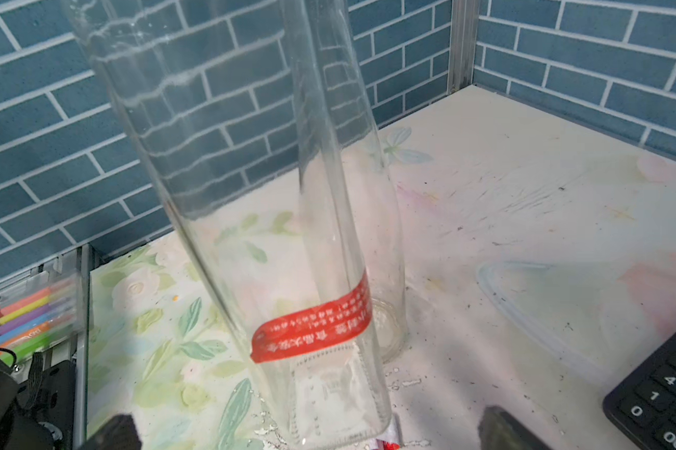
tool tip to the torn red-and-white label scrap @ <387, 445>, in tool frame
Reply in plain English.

That's 7 cm right, 19 cm down and 12 cm forward.

